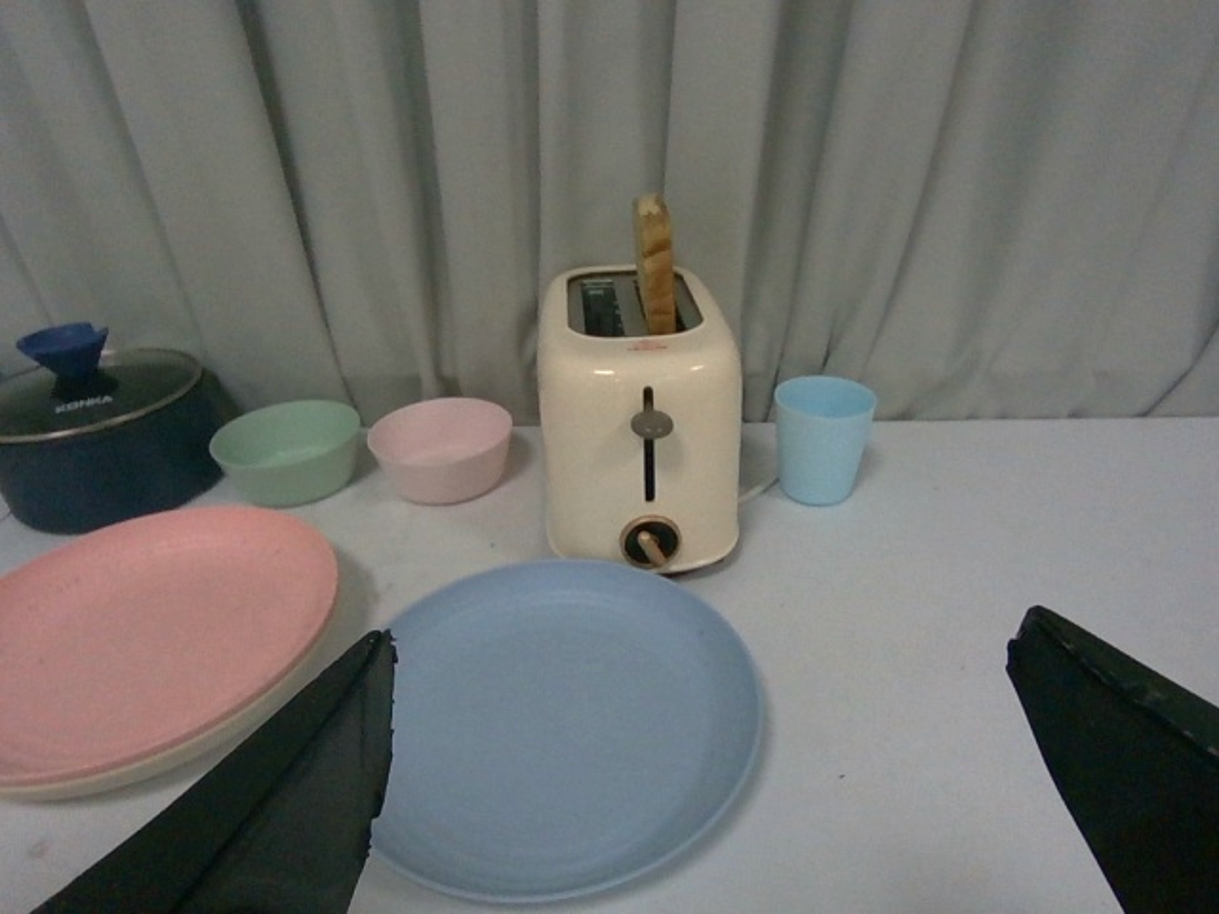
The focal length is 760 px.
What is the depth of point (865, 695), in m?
0.428
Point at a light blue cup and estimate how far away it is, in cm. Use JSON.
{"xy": [827, 427], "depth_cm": 55.5}
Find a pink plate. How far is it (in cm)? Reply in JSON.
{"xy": [149, 636], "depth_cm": 47.5}
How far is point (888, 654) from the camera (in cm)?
45.8
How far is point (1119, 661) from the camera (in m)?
0.084
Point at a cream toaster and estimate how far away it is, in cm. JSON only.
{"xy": [640, 408], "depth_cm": 44.6}
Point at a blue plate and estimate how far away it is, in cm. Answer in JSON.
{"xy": [578, 699], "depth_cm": 42.8}
